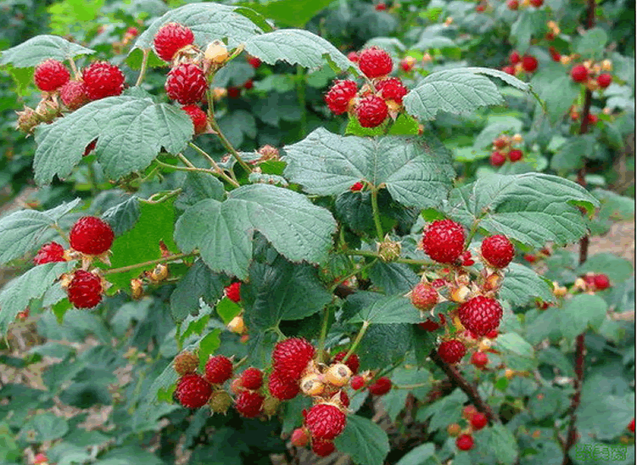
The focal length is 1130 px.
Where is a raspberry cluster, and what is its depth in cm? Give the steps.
Location: (463, 291)
Endpoints: (458, 223), (477, 367)
Apparent size = sqrt((477 - 458)**2 + (367 - 223)**2) = 145 px
Actual size ~ 5.5 cm
Depth = focal length * actual size / apparent size = 1130 * 5.5 / 145 = 42.9 cm
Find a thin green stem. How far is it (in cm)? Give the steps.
Location: (149, 263)
Endpoints: (102, 273), (198, 253)
Apparent size = sqrt((198 - 102)**2 + (273 - 253)**2) = 98 px
Actual size ~ 4.0 cm
Depth = focal length * actual size / apparent size = 1130 * 4.0 / 98 = 46.1 cm
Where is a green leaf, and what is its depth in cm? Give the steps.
Location: (372, 165)
Endpoints: (286, 159), (454, 174)
Apparent size = sqrt((454 - 286)**2 + (174 - 159)**2) = 169 px
Actual size ~ 6.8 cm
Depth = focal length * actual size / apparent size = 1130 * 6.8 / 169 = 45.5 cm
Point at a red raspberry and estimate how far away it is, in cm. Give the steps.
Location: (292, 357)
Endpoints: (279, 371), (307, 341)
Apparent size = sqrt((307 - 279)**2 + (371 - 341)**2) = 41 px
Actual size ~ 1.5 cm
Depth = focal length * actual size / apparent size = 1130 * 1.5 / 41 = 41.3 cm
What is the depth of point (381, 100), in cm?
45.6
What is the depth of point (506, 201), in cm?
46.3
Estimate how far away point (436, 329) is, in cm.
46.8
